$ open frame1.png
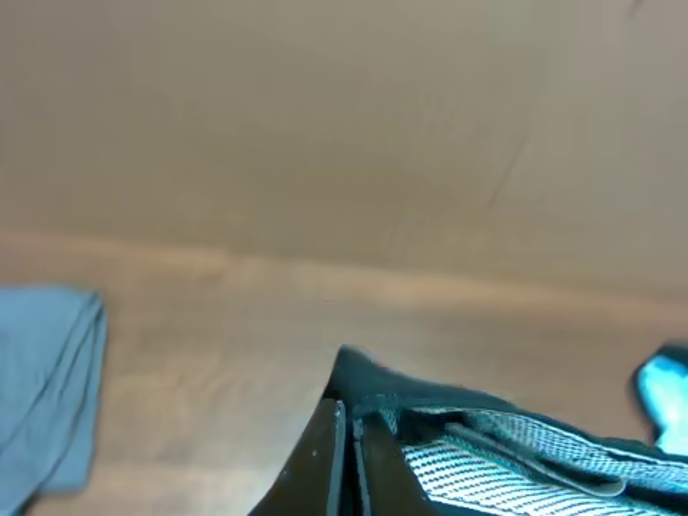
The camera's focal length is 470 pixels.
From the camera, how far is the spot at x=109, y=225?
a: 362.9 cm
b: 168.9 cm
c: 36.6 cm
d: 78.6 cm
d: 78.6 cm
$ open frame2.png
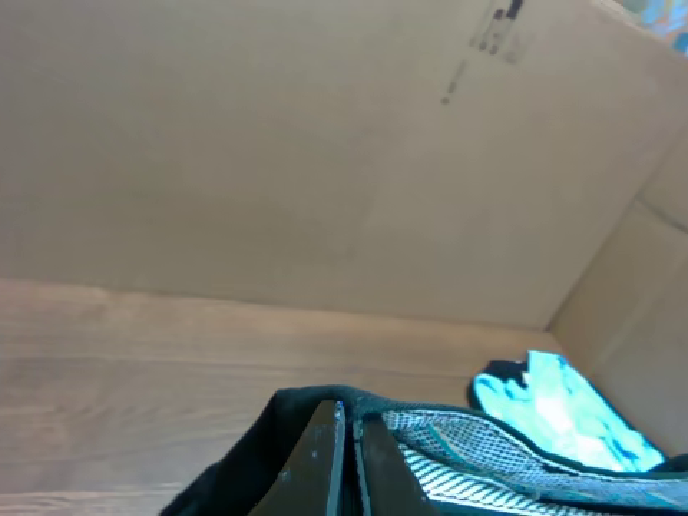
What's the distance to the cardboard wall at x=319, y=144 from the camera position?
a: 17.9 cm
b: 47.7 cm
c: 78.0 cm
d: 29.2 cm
c: 78.0 cm
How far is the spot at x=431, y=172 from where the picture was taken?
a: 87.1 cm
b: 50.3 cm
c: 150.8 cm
a: 87.1 cm
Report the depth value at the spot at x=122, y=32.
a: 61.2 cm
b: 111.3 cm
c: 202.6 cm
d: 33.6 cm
a: 61.2 cm
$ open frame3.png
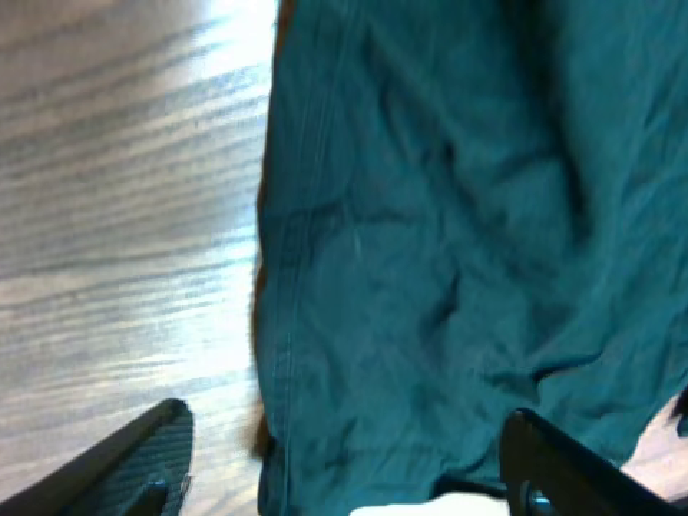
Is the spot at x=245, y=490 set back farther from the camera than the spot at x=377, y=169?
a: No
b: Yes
b: Yes
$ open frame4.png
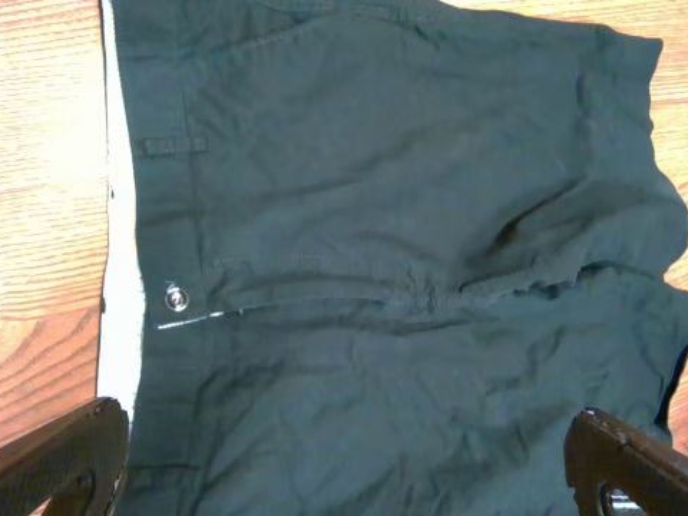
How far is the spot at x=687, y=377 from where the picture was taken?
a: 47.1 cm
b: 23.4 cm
a: 47.1 cm
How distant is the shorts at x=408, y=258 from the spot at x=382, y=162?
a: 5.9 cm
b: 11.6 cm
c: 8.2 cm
c: 8.2 cm
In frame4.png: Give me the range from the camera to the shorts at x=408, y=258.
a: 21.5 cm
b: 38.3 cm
b: 38.3 cm
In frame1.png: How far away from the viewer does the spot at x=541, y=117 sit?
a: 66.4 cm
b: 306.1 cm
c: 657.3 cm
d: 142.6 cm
a: 66.4 cm
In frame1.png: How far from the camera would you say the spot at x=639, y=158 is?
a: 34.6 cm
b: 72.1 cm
b: 72.1 cm
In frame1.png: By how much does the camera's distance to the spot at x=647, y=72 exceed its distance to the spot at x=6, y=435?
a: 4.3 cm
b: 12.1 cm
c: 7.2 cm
b: 12.1 cm
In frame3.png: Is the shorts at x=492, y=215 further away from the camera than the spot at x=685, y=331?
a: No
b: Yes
a: No
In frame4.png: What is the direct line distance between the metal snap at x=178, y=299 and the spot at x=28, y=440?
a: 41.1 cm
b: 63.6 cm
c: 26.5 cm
c: 26.5 cm
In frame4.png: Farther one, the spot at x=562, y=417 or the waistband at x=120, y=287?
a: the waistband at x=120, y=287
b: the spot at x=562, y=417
b: the spot at x=562, y=417
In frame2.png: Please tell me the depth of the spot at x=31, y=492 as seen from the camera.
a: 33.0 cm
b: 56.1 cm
b: 56.1 cm
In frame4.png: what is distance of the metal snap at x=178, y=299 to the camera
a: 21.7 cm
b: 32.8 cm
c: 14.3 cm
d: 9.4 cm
b: 32.8 cm
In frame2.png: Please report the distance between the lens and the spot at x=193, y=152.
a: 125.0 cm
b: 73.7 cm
b: 73.7 cm
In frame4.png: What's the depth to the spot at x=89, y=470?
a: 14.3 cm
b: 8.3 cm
b: 8.3 cm
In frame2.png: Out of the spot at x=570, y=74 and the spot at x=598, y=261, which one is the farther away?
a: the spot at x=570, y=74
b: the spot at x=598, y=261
b: the spot at x=598, y=261
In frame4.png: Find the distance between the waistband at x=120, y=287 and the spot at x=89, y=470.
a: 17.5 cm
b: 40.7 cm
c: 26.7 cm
c: 26.7 cm
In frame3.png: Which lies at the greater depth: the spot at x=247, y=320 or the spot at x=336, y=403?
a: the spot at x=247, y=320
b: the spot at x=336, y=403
b: the spot at x=336, y=403
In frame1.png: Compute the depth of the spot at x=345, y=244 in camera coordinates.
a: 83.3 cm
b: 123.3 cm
a: 83.3 cm
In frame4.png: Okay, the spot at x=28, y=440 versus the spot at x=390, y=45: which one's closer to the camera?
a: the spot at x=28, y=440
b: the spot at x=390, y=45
a: the spot at x=28, y=440
